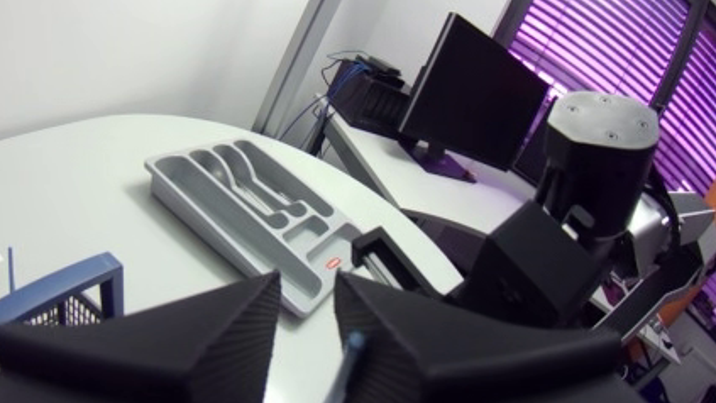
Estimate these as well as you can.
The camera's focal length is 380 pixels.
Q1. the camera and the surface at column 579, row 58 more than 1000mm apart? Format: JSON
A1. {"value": true}

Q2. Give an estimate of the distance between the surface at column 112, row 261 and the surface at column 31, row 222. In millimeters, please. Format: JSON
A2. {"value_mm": 341}

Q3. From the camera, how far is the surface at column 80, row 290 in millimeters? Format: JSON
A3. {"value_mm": 178}

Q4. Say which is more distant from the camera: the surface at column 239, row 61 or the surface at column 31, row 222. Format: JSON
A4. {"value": "surface at column 239, row 61"}

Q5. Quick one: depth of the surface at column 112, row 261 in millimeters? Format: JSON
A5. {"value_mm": 210}

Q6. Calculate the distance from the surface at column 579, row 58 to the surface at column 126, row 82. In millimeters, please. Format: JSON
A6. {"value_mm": 2410}

